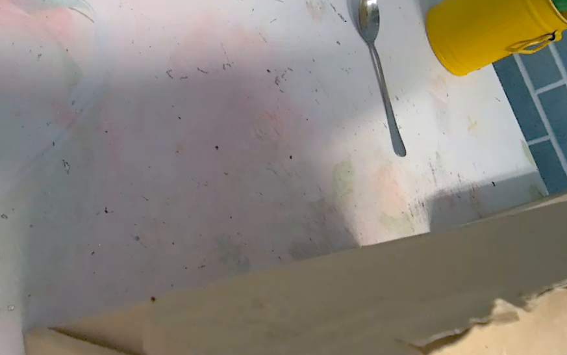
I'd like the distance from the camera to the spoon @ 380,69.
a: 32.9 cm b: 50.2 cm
b: 50.2 cm
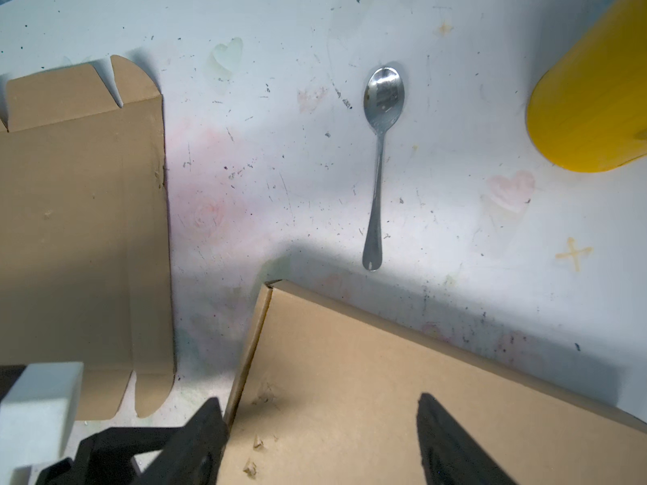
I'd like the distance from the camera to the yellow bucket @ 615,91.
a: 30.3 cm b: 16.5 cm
b: 16.5 cm
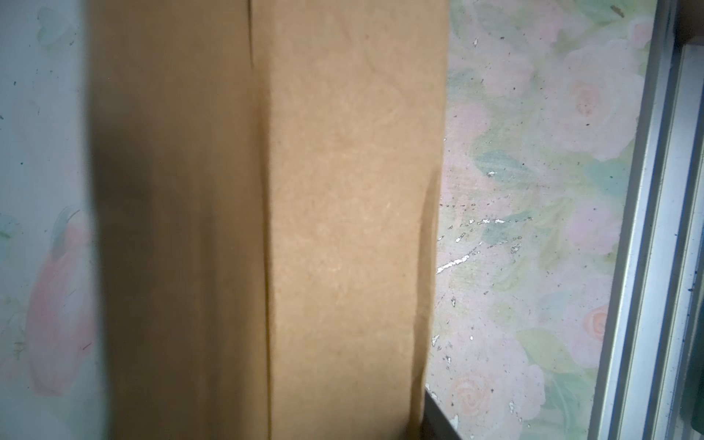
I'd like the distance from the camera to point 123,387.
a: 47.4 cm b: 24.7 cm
b: 24.7 cm
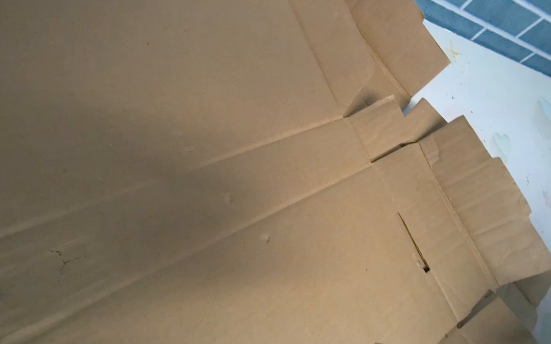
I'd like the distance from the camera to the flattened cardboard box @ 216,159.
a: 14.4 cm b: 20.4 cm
b: 20.4 cm
